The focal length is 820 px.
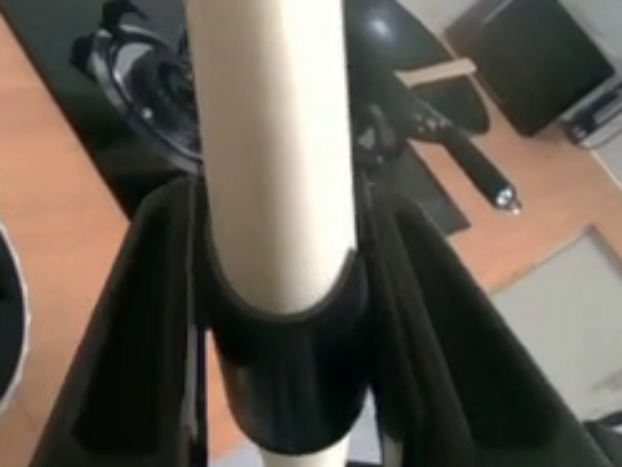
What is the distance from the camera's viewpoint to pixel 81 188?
66.6cm

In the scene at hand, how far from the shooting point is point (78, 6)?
0.84 meters

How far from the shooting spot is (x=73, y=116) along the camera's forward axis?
718mm

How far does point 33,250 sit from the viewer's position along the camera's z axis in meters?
0.57

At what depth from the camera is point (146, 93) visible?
800 mm

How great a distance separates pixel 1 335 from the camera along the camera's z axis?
0.25 m

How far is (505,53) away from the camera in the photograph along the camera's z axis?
1844 millimetres

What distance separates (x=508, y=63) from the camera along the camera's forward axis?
1.85 metres

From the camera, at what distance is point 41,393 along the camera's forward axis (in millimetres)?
497
